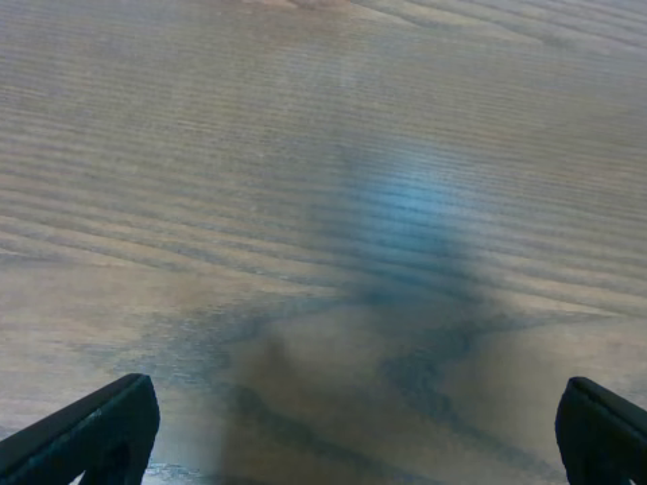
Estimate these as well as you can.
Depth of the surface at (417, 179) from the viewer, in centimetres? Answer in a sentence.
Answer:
Relative to the camera, the surface at (417, 179) sits at a depth of 22.0 cm.
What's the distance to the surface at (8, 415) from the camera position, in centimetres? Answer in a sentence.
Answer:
The surface at (8, 415) is at a depth of 16.7 cm.
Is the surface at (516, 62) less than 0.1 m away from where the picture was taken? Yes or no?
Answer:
no
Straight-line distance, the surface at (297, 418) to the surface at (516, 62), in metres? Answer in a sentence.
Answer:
The distance of the surface at (297, 418) from the surface at (516, 62) is about 0.239 m.
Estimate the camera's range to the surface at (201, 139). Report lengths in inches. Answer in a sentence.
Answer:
The surface at (201, 139) lies at roughly 8.8 in from the camera.
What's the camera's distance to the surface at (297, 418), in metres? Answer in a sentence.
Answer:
The surface at (297, 418) appears at a camera distance of 0.170 m.
